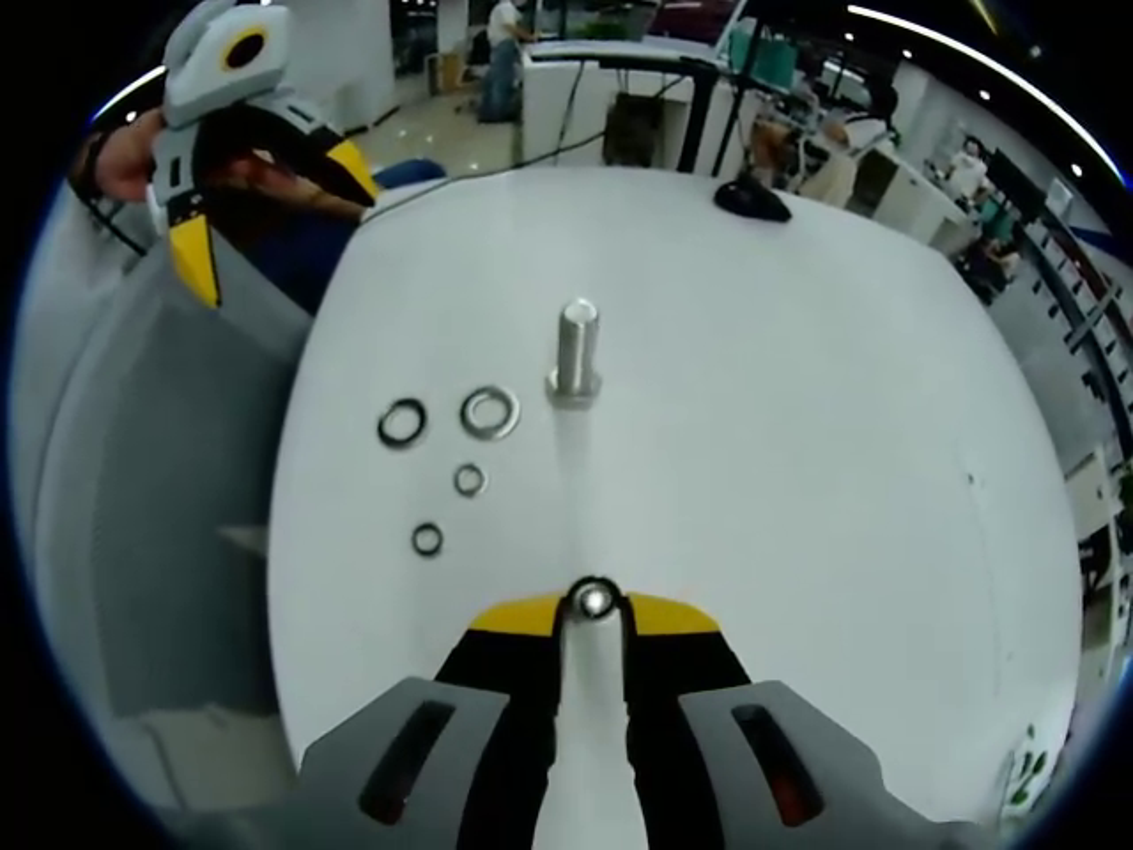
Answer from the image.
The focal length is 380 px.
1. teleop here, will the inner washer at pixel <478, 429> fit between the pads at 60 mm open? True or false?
True.
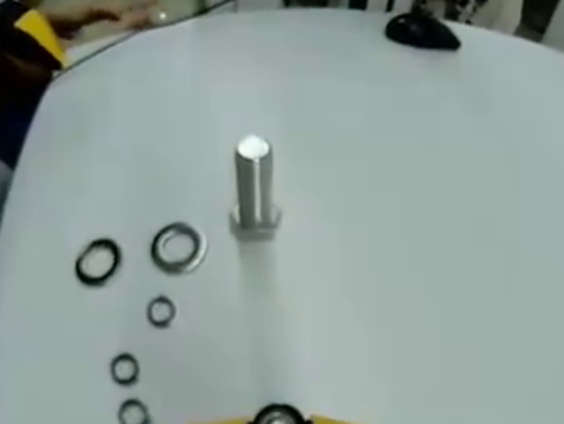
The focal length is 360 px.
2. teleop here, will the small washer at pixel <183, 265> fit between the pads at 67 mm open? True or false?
True.
